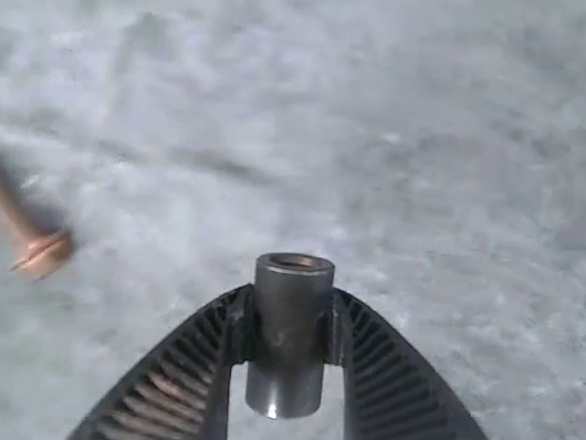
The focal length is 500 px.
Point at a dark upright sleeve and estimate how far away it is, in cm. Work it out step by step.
Location: (286, 338)
Edges: (282, 419), (297, 254)
Apparent span = √((297 − 282)² + (419 − 254)²) = 166 px
Physical span ≈ 4.0 cm
Depth = focal length × physical span ÷ apparent span = 500 × 4.0 ÷ 166 = 12.0 cm
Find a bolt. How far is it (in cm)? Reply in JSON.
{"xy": [3, 209], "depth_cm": 17.4}
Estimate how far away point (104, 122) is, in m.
0.164
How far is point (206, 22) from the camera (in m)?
0.151
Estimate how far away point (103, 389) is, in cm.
20.4
